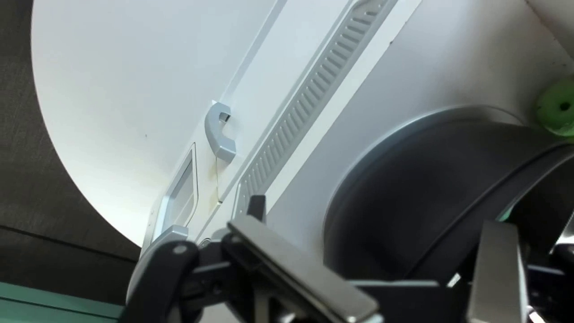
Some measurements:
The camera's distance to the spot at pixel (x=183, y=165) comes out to 54.6cm.
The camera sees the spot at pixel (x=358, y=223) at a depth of 17.5cm.
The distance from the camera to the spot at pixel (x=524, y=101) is 19.2cm.
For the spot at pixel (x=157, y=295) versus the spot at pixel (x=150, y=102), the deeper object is the spot at pixel (x=150, y=102).
